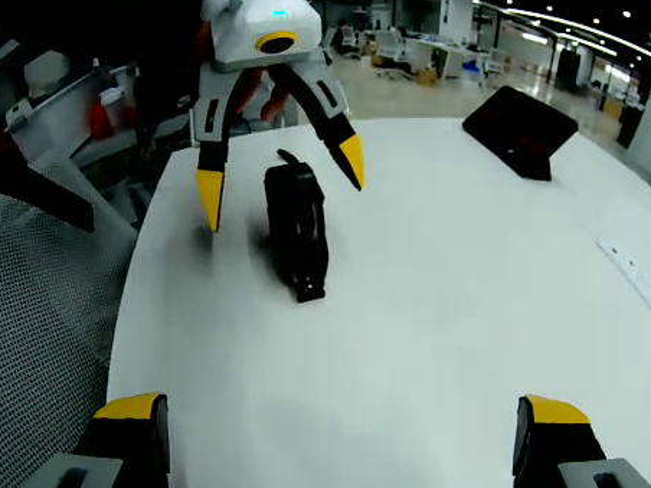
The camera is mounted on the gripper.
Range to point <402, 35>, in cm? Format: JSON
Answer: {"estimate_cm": 425.2}
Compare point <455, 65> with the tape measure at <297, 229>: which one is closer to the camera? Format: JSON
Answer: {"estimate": "tape measure at <297, 229>"}
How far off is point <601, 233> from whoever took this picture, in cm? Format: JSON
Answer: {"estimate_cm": 29.7}
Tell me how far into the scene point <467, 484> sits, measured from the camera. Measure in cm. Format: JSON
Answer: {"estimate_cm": 13.1}
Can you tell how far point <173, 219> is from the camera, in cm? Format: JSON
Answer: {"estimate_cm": 35.4}
